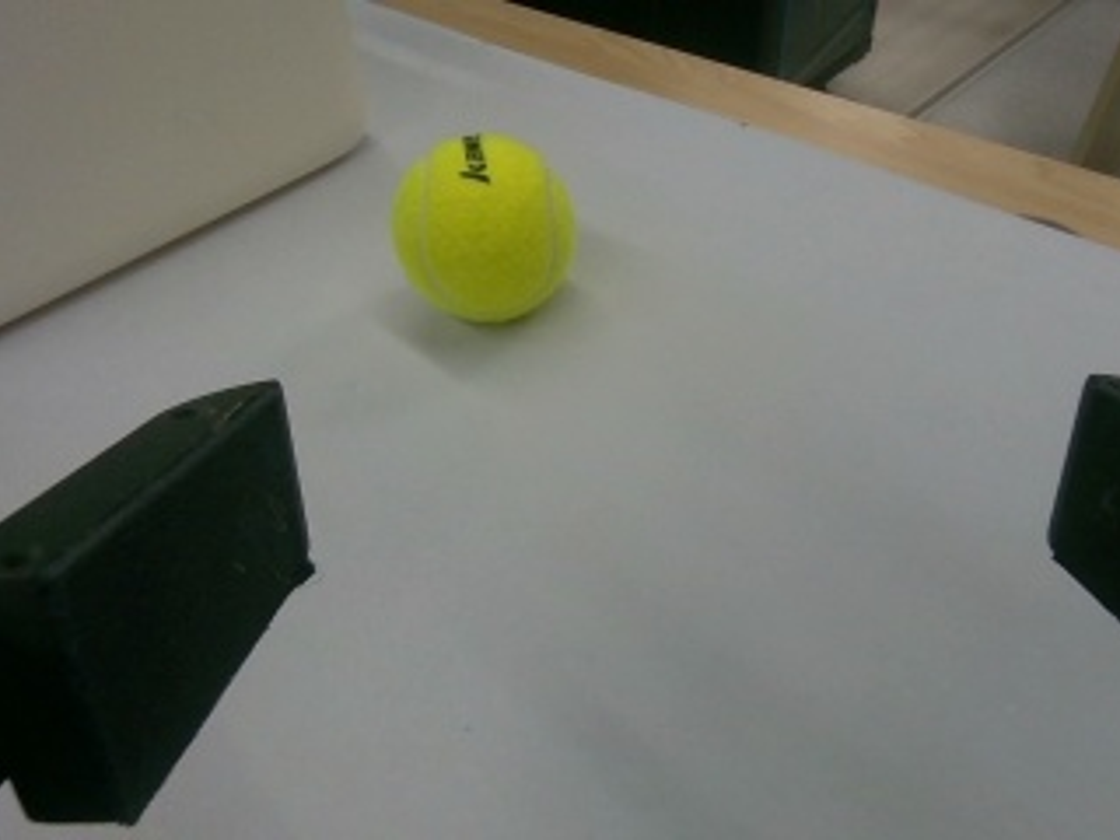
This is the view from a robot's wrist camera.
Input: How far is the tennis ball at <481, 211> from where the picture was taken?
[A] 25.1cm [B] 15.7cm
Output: A
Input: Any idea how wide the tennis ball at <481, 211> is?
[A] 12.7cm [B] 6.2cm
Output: B
